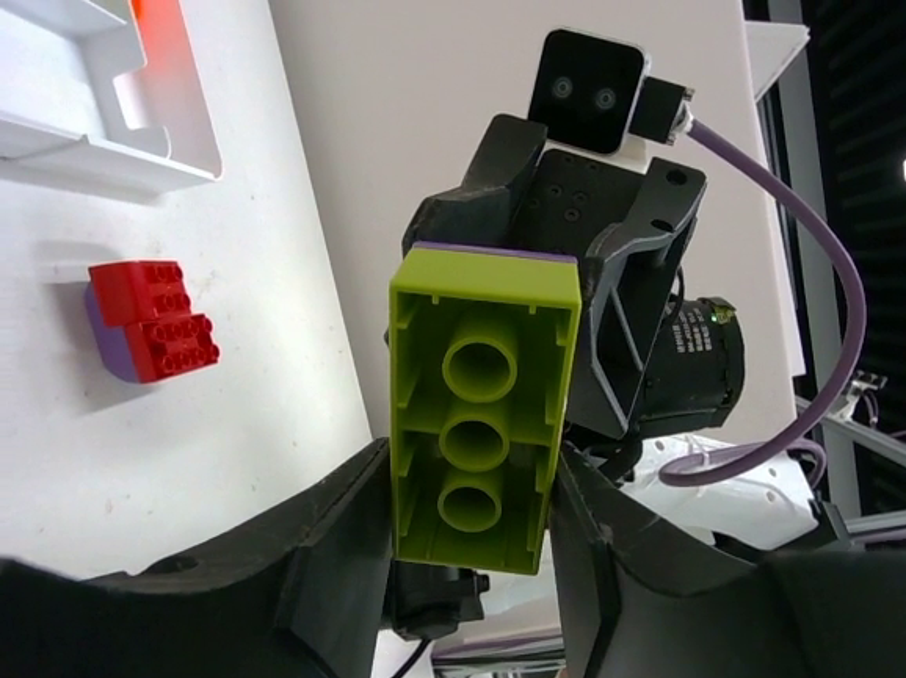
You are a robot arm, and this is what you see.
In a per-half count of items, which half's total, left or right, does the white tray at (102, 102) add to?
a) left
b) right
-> a
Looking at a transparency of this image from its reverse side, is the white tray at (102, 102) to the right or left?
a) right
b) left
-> a
